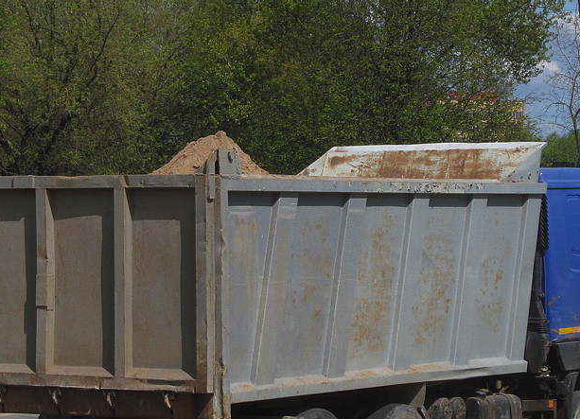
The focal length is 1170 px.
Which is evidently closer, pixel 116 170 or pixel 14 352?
pixel 14 352

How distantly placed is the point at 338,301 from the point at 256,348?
0.90 m

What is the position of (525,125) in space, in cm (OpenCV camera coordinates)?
(661, -236, 3293)

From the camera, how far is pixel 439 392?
9.81 metres

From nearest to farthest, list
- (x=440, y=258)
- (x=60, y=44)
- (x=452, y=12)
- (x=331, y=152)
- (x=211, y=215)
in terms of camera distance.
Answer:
1. (x=211, y=215)
2. (x=440, y=258)
3. (x=331, y=152)
4. (x=452, y=12)
5. (x=60, y=44)

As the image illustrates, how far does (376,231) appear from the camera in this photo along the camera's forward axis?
861 centimetres

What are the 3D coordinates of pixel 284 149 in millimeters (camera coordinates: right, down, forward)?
(-153, -1616, 31847)

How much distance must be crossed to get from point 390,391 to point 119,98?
2871 centimetres

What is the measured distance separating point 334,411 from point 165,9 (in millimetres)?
33838

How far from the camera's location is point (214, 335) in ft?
24.1

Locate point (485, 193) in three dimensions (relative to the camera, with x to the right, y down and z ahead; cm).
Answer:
(159, -13, 954)

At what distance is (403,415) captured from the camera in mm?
8876

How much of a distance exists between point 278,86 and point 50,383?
27.7m

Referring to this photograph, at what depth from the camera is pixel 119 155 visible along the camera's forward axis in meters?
37.8

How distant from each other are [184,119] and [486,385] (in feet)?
104

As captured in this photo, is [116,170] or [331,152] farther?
[116,170]

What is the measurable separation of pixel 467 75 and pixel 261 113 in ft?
30.5

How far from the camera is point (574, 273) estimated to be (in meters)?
10.5

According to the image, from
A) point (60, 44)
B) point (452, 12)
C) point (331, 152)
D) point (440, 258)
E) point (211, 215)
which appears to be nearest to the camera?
point (211, 215)

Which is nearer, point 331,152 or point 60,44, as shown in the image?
point 331,152

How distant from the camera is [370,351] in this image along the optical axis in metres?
8.63

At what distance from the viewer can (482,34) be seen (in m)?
30.9

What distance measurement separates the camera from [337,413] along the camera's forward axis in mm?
8918
